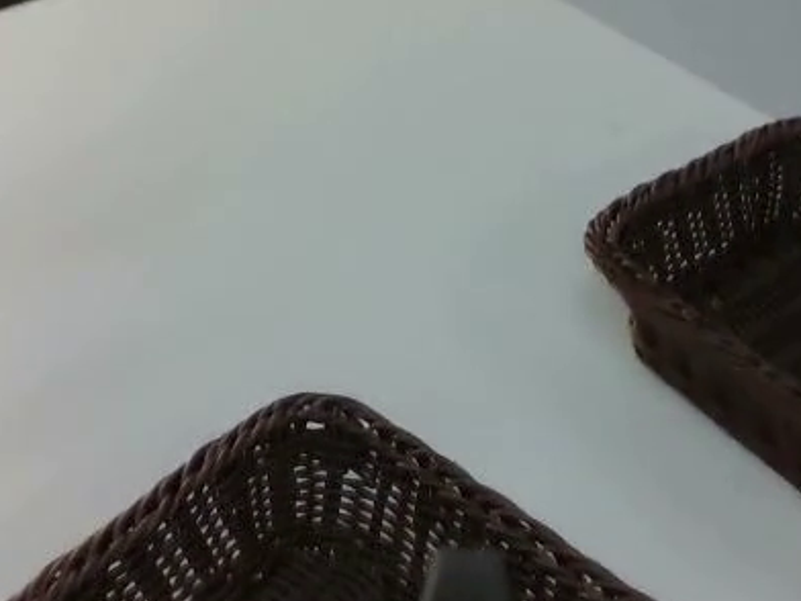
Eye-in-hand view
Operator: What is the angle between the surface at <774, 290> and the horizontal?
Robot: ~0 deg.
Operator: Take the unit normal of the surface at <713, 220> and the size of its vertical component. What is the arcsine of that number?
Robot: ~15 deg.
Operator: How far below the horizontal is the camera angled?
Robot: ~42 deg.
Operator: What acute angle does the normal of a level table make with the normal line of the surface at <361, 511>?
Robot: ~66 deg.
